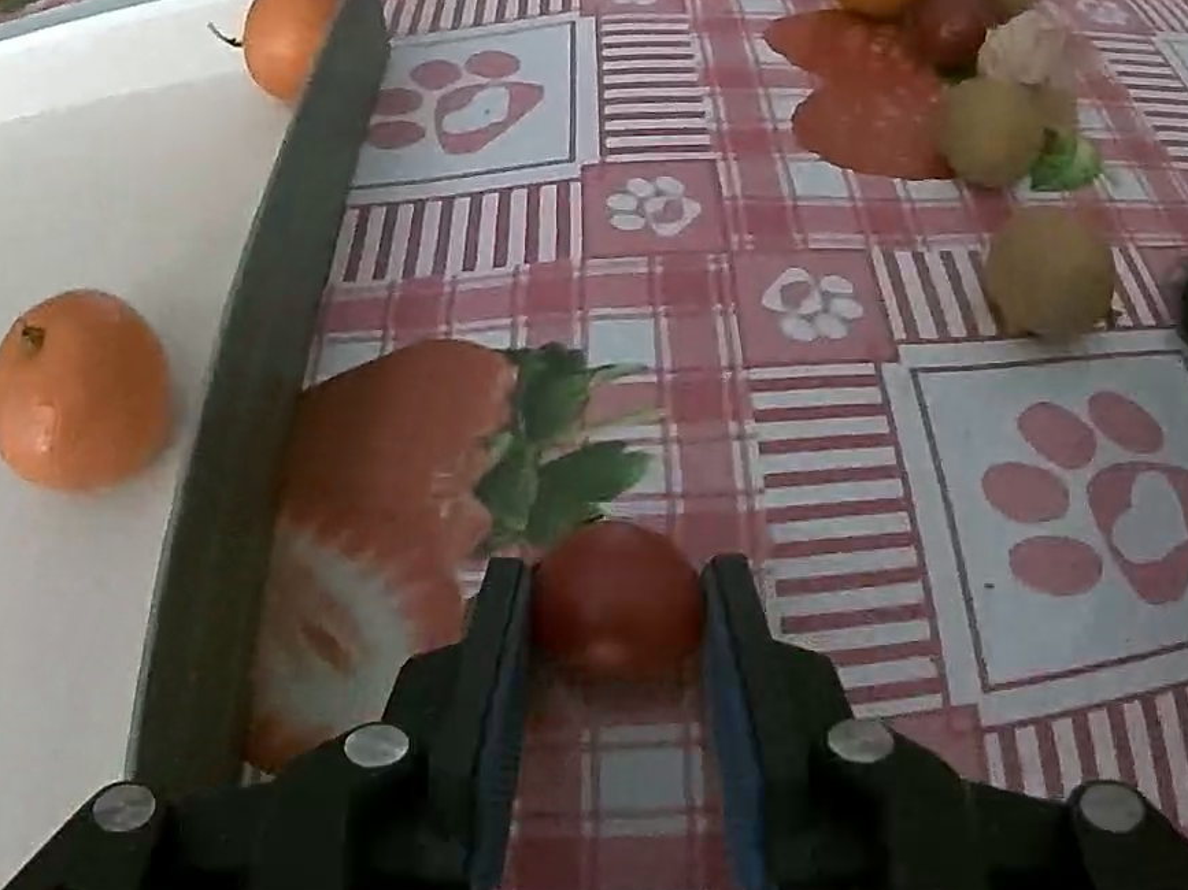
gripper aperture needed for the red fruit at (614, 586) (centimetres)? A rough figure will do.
Around 2 cm

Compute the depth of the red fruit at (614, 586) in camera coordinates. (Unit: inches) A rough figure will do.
Around 4 in

